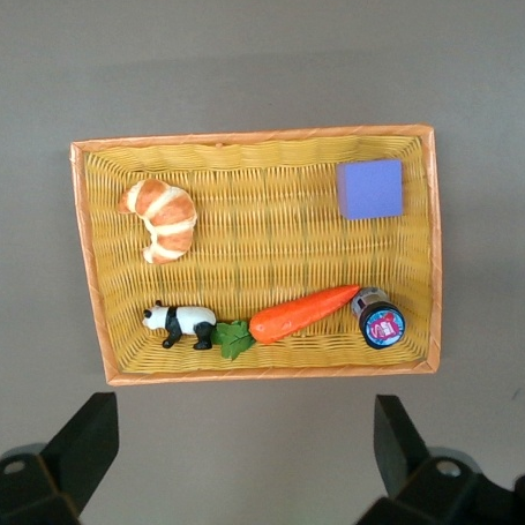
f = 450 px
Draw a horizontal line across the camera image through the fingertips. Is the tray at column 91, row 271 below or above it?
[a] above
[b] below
a
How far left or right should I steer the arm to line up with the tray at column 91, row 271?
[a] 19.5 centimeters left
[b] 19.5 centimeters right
a
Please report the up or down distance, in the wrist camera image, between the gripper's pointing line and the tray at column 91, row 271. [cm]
1.1 centimeters up
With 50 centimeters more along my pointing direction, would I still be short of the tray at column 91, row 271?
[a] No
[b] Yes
a
